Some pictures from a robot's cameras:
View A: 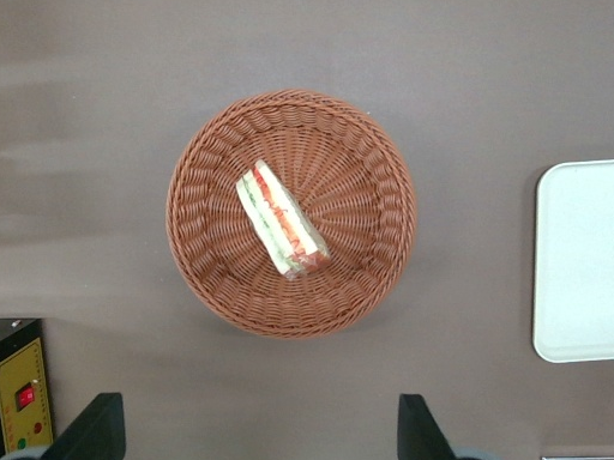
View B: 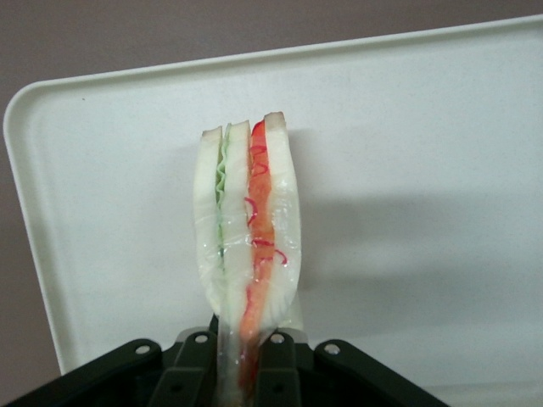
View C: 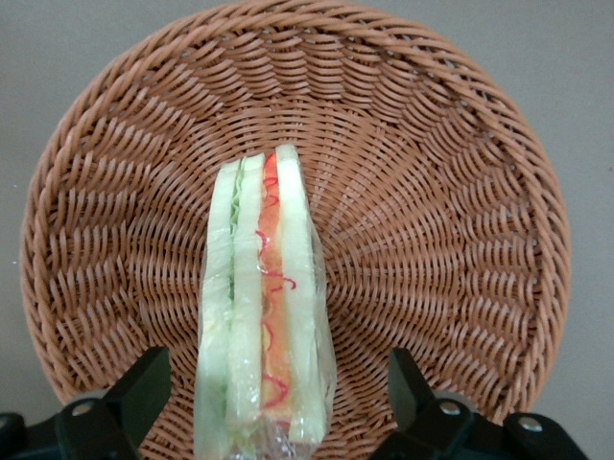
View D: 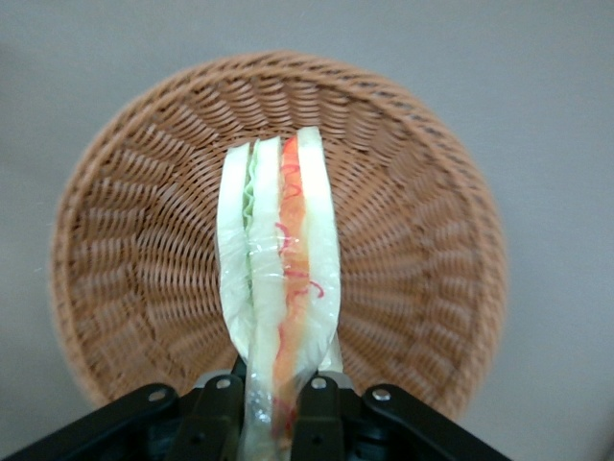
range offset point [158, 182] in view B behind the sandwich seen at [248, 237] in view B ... 4.0 inches.
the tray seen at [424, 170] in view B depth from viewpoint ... 8.8 inches.
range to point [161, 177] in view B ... 9.2 inches.
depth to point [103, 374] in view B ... 3.8 inches.
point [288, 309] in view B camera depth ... 5.1 inches.
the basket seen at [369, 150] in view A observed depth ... 21.8 inches.
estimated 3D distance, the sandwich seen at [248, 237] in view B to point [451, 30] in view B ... 7.5 inches.
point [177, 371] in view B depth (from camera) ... 3.7 inches.
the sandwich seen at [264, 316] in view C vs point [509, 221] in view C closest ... The sandwich seen at [264, 316] in view C.
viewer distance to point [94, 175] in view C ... 8.2 inches.
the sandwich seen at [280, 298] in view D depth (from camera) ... 5.2 inches.
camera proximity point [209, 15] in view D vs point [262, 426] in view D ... Point [262, 426] in view D.
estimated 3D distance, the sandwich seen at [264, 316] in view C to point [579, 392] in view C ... 10.0 inches.
